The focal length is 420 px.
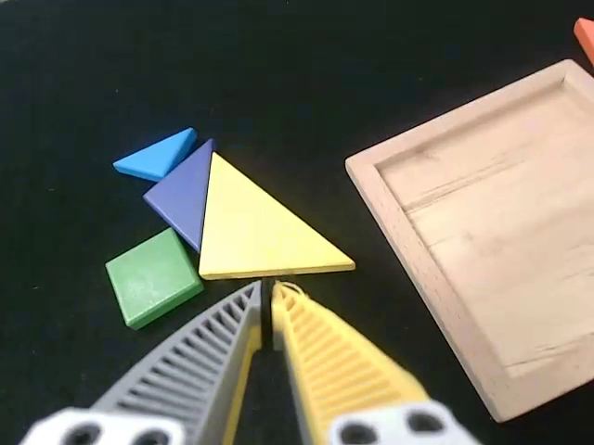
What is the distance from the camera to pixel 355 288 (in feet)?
0.553

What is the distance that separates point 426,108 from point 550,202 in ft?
0.230

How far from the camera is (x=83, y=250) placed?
0.204 meters

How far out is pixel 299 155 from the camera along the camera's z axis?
205mm

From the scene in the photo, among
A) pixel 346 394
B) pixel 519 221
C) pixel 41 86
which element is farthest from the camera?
pixel 41 86

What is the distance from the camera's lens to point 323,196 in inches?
7.53

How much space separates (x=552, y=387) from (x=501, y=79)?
0.139 m

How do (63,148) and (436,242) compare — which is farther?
(63,148)

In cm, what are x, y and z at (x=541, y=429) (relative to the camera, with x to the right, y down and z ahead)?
(7.9, 6.7, 13.6)

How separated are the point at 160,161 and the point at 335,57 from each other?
11.0cm

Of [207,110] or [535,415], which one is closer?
[535,415]

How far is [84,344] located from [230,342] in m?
0.111

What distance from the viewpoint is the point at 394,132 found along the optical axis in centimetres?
19.9

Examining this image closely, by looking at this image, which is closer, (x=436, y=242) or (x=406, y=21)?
(x=436, y=242)

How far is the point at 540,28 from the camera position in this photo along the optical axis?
0.209 meters

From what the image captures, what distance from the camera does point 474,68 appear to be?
20.7cm

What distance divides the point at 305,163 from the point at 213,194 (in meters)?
0.046

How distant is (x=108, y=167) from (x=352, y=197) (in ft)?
0.439

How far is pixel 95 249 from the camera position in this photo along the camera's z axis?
0.667ft

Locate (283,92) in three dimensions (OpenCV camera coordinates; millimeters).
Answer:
(-7, -71, 226)

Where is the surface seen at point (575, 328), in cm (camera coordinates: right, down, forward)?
(9.7, 3.6, 14.5)

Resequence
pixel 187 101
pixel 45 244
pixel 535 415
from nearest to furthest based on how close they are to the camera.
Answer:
pixel 535 415 → pixel 45 244 → pixel 187 101

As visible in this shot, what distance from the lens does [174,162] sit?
8.29 inches
